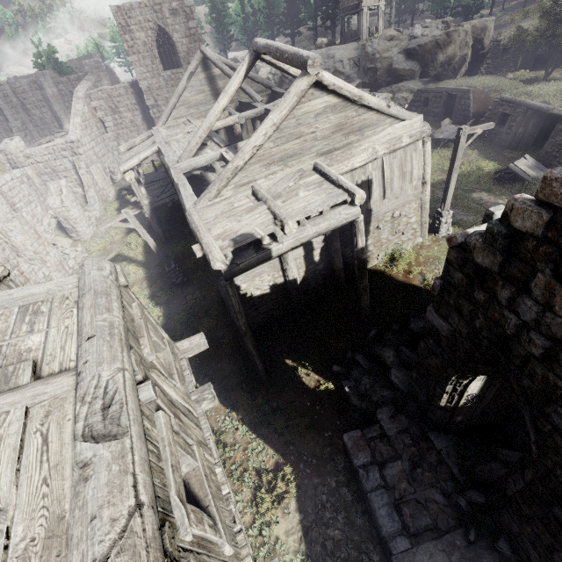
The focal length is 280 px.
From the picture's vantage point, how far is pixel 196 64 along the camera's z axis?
17.5m

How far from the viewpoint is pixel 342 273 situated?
12.2 metres

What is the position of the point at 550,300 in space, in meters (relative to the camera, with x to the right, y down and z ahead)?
(3.51, 0.26, 3.66)

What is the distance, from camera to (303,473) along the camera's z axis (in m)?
8.56

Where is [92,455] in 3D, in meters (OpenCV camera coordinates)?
(-1.50, 1.39, 2.23)

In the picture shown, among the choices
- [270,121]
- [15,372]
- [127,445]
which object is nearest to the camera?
[127,445]

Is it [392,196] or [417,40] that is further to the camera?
[417,40]

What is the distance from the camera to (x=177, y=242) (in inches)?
667

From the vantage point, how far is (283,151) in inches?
348

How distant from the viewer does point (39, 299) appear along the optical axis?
445cm

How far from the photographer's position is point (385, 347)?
9961 mm

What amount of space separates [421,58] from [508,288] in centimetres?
3304

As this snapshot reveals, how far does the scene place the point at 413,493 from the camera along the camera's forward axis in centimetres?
691

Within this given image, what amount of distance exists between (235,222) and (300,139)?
11.3ft

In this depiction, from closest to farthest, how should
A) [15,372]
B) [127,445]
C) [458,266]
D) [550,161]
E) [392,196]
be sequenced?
[127,445]
[15,372]
[458,266]
[392,196]
[550,161]

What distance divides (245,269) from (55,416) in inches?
211

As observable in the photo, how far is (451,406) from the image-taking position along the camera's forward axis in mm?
6801

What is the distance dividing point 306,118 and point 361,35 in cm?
3432

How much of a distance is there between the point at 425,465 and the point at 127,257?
748 inches

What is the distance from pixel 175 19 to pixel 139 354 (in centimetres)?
2841

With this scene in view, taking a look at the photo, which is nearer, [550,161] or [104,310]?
[104,310]

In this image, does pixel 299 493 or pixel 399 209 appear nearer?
pixel 299 493

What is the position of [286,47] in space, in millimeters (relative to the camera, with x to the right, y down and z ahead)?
(169, -6890, 8305)
